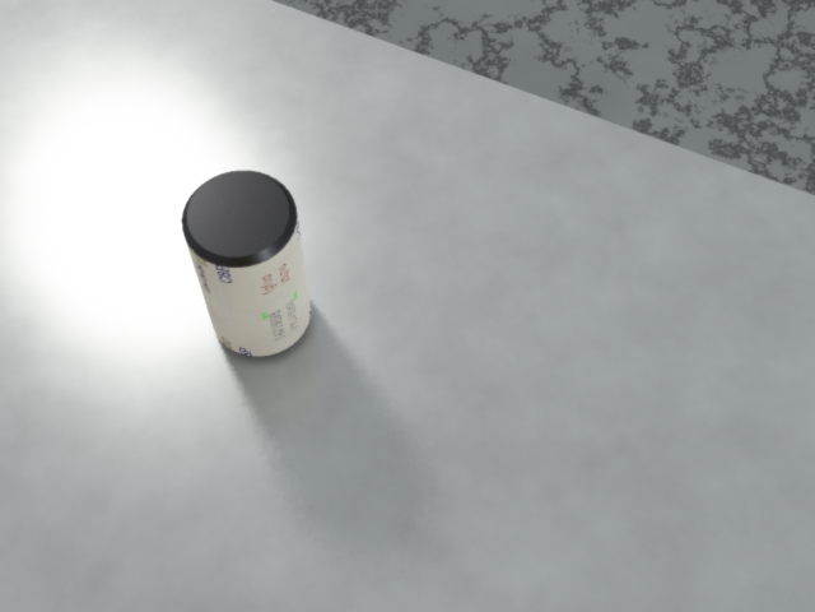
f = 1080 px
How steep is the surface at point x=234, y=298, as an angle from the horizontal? 90°
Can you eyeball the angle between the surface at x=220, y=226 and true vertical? 90°
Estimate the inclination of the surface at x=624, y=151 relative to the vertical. 90°
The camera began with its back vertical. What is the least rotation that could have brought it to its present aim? 61°
